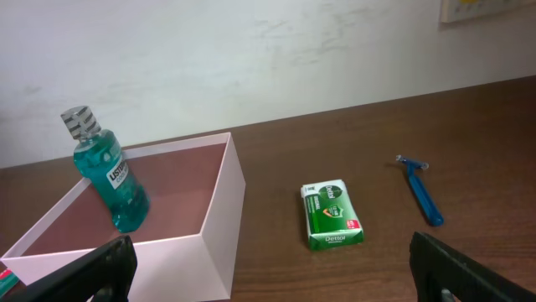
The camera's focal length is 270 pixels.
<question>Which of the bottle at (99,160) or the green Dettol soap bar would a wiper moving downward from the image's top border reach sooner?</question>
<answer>the bottle</answer>
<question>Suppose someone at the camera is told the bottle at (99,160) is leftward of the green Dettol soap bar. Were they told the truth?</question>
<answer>yes</answer>
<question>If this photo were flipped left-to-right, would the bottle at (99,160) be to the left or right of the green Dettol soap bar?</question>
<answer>right</answer>
